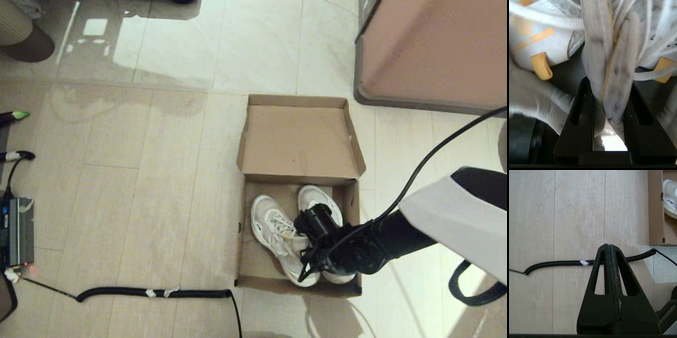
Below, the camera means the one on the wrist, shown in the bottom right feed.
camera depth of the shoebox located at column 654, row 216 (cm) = 57.6
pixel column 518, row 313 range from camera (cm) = 61.9
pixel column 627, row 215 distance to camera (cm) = 63.4
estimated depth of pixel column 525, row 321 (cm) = 61.8
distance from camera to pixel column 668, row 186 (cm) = 57.3
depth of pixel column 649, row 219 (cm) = 62.0
